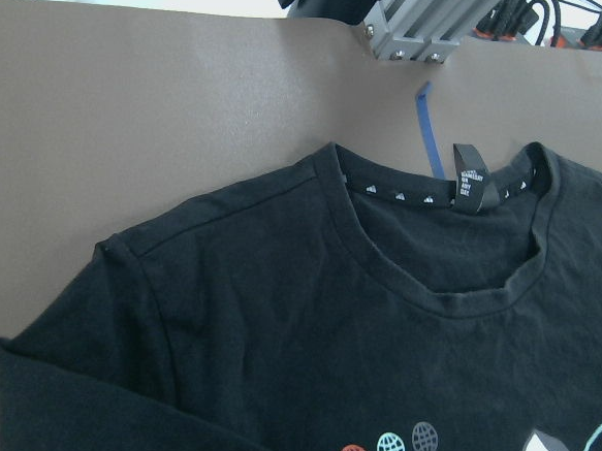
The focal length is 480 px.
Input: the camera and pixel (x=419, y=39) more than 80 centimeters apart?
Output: Nope
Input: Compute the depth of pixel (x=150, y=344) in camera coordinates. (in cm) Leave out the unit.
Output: 22.9
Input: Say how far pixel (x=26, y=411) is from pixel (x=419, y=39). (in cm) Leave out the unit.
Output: 31.6
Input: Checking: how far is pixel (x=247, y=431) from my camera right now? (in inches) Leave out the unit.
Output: 9.0
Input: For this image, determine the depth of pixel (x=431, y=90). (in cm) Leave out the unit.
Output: 36.2
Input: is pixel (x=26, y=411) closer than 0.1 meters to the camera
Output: Nope
